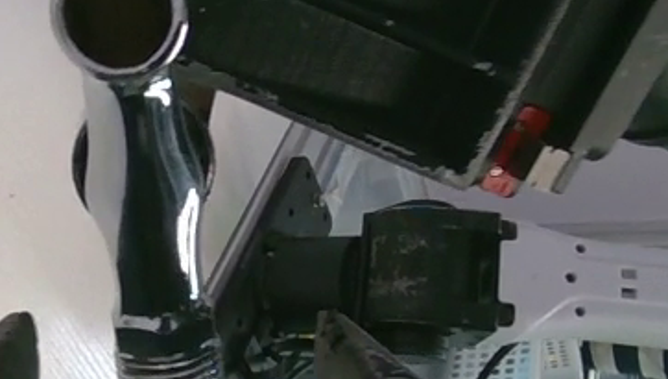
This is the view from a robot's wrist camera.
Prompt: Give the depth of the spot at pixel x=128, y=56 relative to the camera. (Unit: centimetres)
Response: 11.2

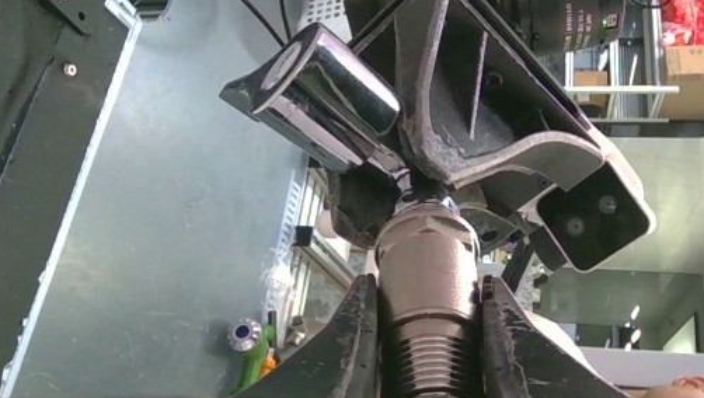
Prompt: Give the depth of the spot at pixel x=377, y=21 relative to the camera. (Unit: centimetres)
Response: 21.5

